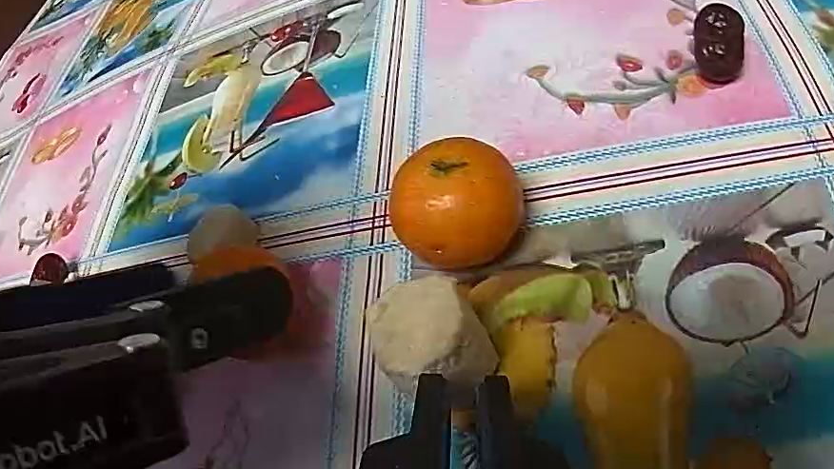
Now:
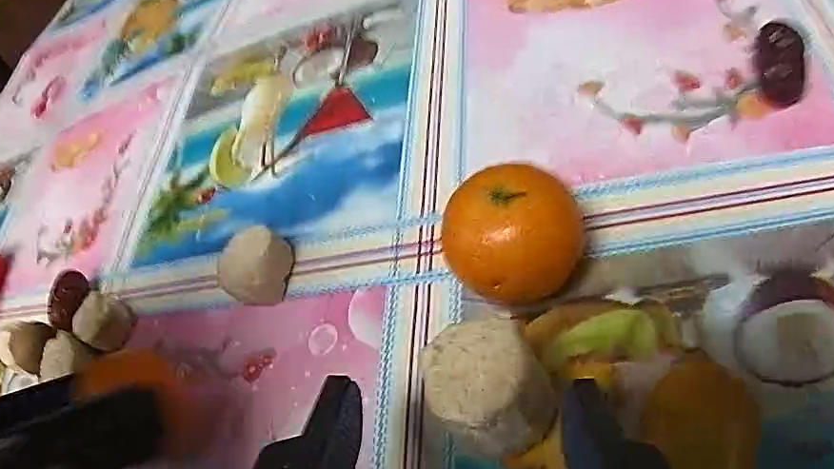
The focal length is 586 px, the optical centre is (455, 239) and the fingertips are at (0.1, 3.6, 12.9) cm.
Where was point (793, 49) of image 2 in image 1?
[731, 30]
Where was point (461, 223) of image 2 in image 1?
[406, 193]
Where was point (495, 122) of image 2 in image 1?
[448, 105]
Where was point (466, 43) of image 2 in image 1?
[424, 32]
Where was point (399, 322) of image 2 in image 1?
[353, 290]
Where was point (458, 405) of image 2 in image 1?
[400, 361]
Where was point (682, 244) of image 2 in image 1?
[619, 212]
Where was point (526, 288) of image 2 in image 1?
[467, 254]
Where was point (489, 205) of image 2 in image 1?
[432, 175]
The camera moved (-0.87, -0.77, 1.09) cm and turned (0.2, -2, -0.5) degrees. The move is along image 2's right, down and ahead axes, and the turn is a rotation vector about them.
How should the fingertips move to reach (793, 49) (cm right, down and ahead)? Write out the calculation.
In image 1: (731, 30)
Lens distortion: too large to triangulate
Estimated depth ≈ 15.1 cm
Right of the camera ≈ 10.3 cm
Down from the camera ≈ -5.8 cm
Offset = (right, down, depth) − fingertips = (10.3, -5.8, 15.1) − (0.1, 3.6, 12.9) = (10.2, -9.4, 2.2) cm
Between the fingers? no
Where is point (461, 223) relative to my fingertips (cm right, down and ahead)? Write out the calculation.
In image 1: (406, 193)
Lens distortion: small
With the camera's turn undone = (406, 193) rotated by (-0.2, 2, 0.5) degrees = (427, 195)
Disparity in x = 427 − 461 = -34 px
Pixels from centre = 427 − 455 = -28 px
Depth = (focal length × move right − pixels from centre × move ahead) / disparity = (586 × (-0.87) − (-28) × 1.09) / (-34) = (-509.82 − (-30.52)) / (-34) = -479.3 / (-34) = 14.1 cm
Right of the camera = (x − centre x) × depth / focal length = (461 − 455) × 14.1 / 586 = 0.1 cm
Down from the camera = (y − centre y) × depth / focal length = (223 − 239) × 14.1 / 586 = -0.4 cm
Offset = (right, down, depth) − fingertips = (0.1, -0.4, 14.1) − (0.1, 3.6, 12.9) = (0.0, -4.0, 1.2) cm
Between the fingers? no
